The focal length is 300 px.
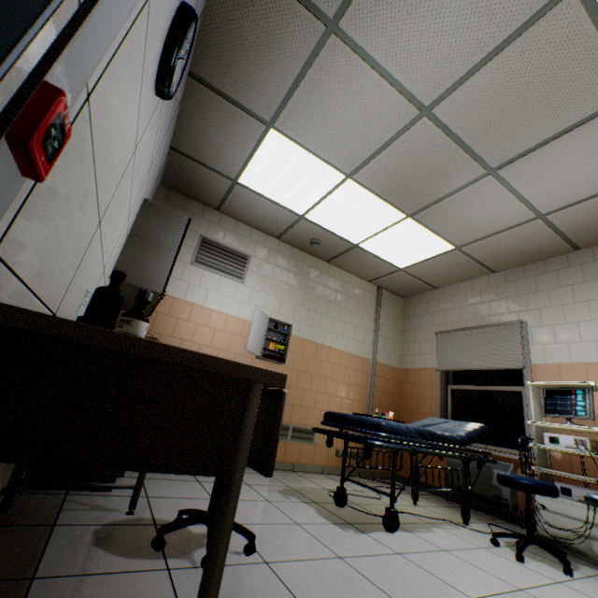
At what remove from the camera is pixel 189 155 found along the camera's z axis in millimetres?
3496

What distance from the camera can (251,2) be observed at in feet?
6.73

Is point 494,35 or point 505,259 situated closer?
point 494,35

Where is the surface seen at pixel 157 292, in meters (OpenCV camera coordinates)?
(-1.23, -0.05, 2.60)

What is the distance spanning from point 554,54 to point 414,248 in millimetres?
2551

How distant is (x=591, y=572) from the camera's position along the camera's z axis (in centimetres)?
235

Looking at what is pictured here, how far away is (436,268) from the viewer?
15.9 ft

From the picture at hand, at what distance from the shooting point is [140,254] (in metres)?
2.58

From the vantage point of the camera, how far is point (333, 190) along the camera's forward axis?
3.61 m

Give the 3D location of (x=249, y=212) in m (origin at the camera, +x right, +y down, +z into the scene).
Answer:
(-0.71, -1.24, 4.30)

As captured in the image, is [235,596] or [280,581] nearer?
[235,596]

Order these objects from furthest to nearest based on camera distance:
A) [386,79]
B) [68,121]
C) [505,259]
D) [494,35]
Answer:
[505,259] > [386,79] > [494,35] > [68,121]

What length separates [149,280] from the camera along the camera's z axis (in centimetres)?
257

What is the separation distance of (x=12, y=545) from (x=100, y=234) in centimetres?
147

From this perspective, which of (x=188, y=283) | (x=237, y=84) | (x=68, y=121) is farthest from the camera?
(x=188, y=283)

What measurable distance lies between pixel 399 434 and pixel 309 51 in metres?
3.15

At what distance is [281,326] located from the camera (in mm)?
4543

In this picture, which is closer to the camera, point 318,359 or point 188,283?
point 188,283

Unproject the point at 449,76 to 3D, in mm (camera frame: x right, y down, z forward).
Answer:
(1139, -1681, 2256)

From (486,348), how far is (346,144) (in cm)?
347

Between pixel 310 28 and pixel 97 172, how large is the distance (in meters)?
1.94

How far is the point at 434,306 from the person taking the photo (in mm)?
5445

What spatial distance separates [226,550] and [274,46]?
297 cm
